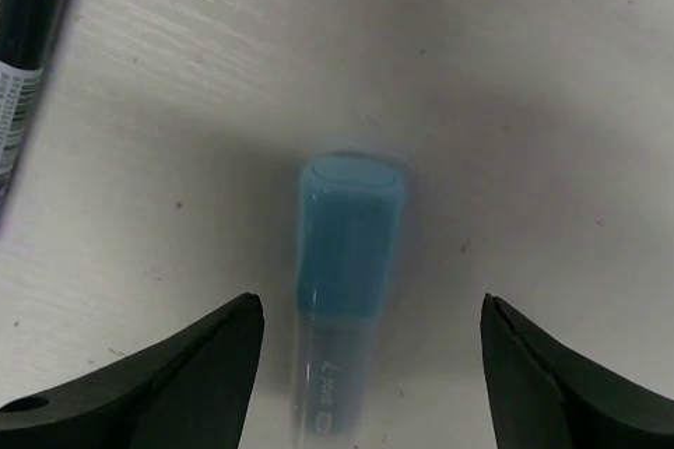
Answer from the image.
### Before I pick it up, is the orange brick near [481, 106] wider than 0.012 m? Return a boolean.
Not in the image

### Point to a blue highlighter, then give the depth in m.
[348, 280], 0.14 m

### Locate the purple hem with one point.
Not in view

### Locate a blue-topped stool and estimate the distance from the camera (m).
Not in view

